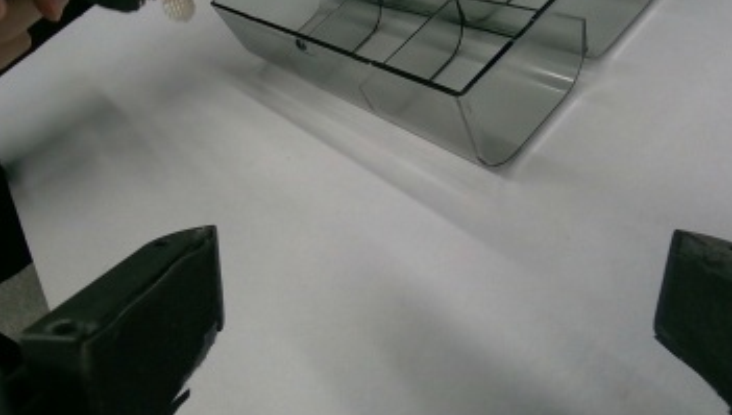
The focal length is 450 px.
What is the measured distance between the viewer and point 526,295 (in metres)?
0.135

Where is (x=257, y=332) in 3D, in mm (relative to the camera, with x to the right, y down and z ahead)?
(-40, 47, 171)

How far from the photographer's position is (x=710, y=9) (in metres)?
0.165

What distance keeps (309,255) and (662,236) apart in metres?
0.121

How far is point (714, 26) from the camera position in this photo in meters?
0.160

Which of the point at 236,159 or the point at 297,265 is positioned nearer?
the point at 297,265

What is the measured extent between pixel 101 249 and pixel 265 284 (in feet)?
0.383

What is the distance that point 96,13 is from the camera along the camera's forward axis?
19.29 inches

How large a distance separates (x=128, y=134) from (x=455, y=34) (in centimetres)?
22.1

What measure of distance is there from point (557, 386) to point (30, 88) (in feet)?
1.685

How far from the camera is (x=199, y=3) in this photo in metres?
0.385

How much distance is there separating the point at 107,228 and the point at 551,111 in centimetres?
23.1

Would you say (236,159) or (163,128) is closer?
(236,159)

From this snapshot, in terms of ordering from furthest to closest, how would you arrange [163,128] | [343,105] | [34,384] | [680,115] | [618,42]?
[163,128]
[343,105]
[618,42]
[680,115]
[34,384]

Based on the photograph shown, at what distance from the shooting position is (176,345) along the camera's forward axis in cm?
7.0

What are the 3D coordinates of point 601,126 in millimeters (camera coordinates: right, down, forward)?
(84, -29, 157)

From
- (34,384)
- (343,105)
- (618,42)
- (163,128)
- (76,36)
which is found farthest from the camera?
(76,36)

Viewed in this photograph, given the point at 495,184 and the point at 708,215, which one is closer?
the point at 708,215

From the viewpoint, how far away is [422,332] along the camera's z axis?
143 mm

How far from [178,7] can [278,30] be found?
40 mm

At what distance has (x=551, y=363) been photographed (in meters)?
0.122

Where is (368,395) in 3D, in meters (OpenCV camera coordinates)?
(0.001, 0.058, 0.140)

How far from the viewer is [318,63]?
0.657ft
